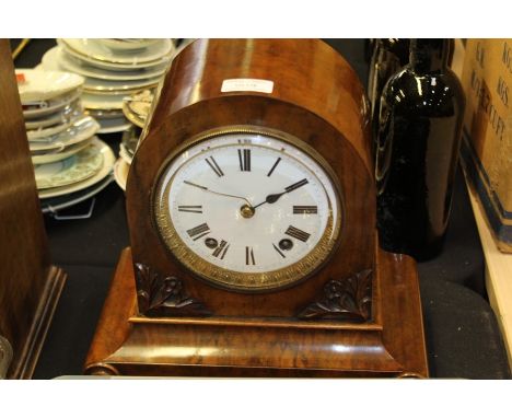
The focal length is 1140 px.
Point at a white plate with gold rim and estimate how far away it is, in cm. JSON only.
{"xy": [93, 71], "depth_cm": 159.6}
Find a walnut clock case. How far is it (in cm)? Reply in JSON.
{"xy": [259, 227], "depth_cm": 102.3}
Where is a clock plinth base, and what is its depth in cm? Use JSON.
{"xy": [263, 337], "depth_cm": 106.5}
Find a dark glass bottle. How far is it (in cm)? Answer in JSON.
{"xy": [419, 151], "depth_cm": 119.6}
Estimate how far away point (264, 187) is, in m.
1.004
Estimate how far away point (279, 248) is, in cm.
102.8
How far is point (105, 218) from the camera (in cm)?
138.1
